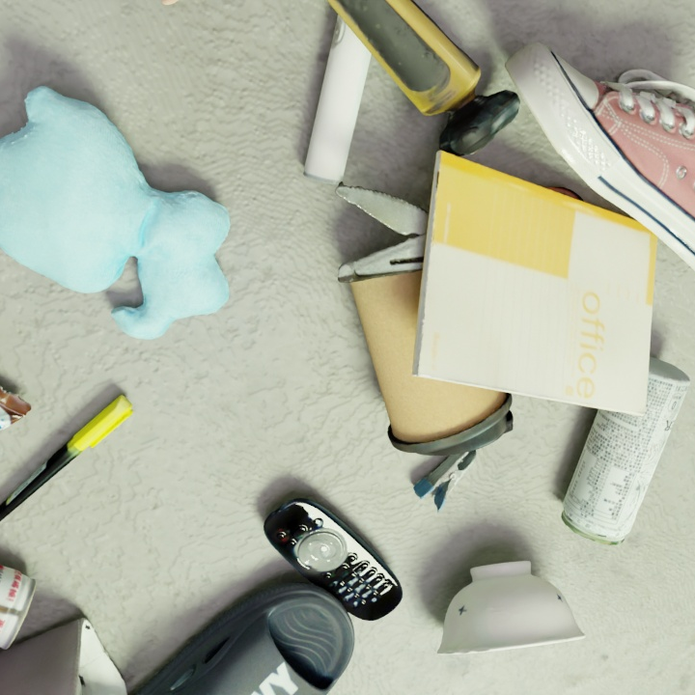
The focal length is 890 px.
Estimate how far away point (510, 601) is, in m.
0.680
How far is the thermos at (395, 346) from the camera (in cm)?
61.3
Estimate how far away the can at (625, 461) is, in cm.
70.2
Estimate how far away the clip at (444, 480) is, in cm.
68.7
